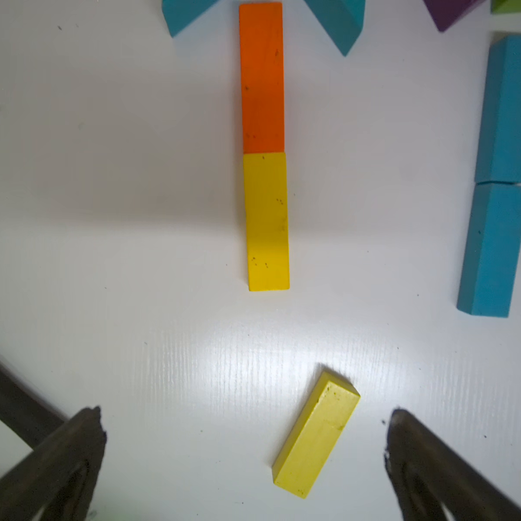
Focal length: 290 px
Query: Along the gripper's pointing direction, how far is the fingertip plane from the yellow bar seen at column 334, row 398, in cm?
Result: 8.8 centimetres
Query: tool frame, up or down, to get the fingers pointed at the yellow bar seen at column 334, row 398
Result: down
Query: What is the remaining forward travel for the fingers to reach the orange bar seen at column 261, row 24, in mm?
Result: 173 millimetres
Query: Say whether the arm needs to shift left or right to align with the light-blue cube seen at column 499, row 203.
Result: right
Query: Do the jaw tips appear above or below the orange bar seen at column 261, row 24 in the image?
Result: below
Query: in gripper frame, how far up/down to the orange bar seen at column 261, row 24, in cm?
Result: up by 13.1 centimetres
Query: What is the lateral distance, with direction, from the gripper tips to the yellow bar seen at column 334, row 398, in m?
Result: right by 0.066 metres
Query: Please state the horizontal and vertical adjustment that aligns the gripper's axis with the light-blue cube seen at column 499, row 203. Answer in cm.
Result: right by 18.0 centimetres and up by 2.8 centimetres
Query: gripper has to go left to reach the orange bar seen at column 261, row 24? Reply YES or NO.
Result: NO
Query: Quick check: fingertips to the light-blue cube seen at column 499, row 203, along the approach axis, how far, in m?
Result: 0.138 metres
